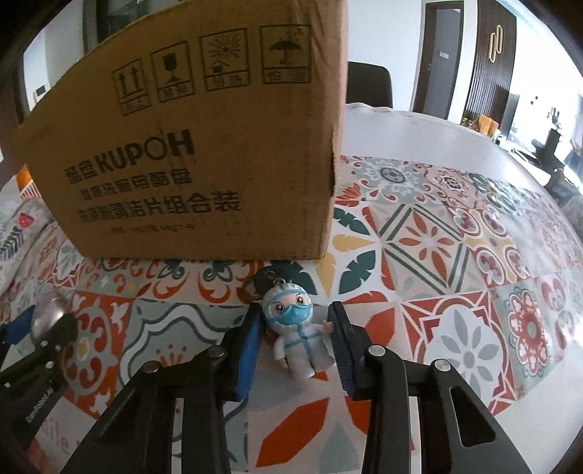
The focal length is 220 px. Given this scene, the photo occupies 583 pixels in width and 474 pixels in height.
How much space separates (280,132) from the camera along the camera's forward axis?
0.080m

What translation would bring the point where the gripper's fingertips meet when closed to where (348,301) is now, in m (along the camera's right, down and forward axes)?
(0.032, -0.006, 0.005)

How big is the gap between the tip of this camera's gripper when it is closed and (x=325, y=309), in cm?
1.7

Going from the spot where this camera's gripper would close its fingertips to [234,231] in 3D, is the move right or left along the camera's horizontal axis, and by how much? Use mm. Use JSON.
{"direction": "left", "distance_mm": 36}

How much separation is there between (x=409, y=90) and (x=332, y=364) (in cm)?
155.9

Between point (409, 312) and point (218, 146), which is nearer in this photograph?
point (218, 146)

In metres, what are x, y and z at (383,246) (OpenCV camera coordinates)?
(0.067, -0.003, 0.162)

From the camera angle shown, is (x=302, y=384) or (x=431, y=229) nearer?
(x=302, y=384)

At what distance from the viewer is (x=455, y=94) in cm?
159.3

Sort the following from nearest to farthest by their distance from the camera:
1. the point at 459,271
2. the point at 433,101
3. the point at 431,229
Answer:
the point at 459,271
the point at 431,229
the point at 433,101

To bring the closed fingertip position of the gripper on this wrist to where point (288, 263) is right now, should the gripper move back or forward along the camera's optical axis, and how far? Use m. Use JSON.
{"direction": "forward", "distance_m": 0.024}

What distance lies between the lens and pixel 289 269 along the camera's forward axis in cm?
15.0

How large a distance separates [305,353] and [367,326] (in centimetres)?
4.5

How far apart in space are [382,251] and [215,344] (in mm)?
130

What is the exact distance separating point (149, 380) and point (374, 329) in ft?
0.386

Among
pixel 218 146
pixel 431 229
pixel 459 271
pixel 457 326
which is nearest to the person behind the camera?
pixel 218 146

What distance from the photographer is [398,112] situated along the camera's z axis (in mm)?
427

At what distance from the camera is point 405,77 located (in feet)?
3.073

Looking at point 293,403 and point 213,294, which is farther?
point 213,294

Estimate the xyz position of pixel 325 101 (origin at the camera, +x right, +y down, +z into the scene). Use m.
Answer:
(0.012, -0.055, 0.069)

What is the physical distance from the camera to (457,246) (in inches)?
6.32

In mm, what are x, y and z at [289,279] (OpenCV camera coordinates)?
(-3, 18, 145)

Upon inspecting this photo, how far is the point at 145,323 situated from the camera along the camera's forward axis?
0.122 m

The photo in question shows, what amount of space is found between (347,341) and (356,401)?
4.4 centimetres

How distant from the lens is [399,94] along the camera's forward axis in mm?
1038

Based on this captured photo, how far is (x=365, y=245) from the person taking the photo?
0.534 ft

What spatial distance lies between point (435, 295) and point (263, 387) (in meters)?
0.126
